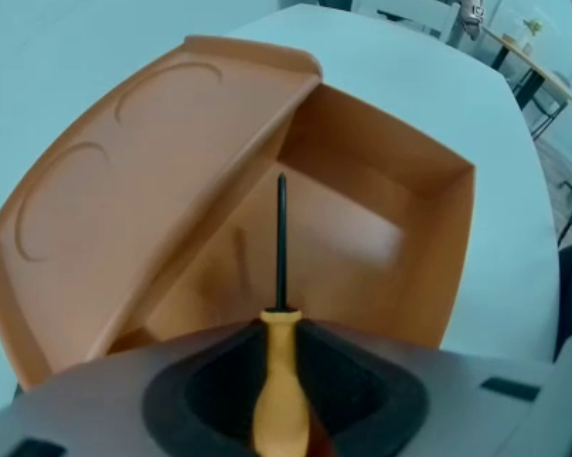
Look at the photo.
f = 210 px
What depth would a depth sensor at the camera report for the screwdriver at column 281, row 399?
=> It's about 91 mm away.
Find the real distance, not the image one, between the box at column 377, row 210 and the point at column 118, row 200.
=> My estimate is 169 mm.
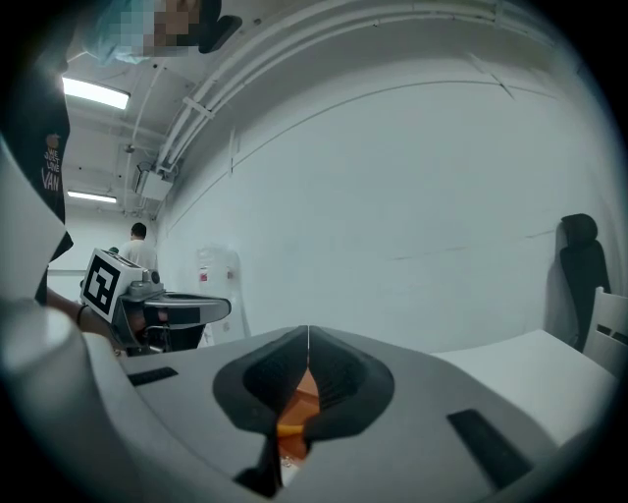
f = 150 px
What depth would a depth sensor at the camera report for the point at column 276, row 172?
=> It's about 964 mm away.
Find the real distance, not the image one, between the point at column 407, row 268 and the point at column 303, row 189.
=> My estimate is 707 mm.
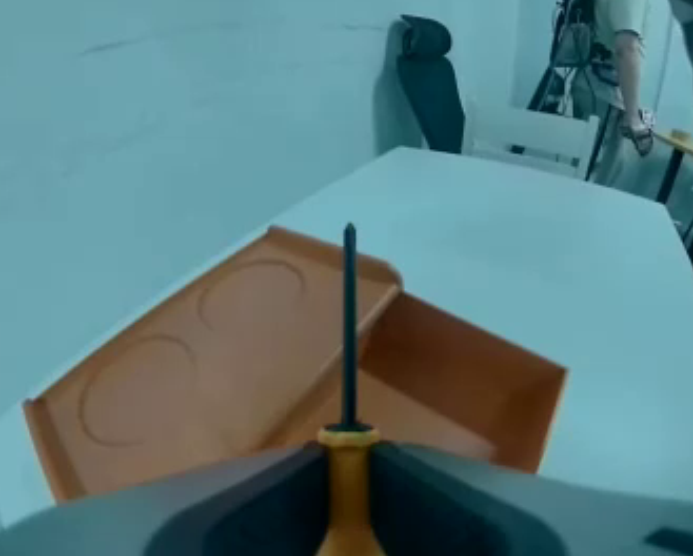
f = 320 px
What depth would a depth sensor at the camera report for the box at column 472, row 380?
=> It's about 221 mm away.
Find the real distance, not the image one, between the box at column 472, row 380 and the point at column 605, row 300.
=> My estimate is 208 mm.
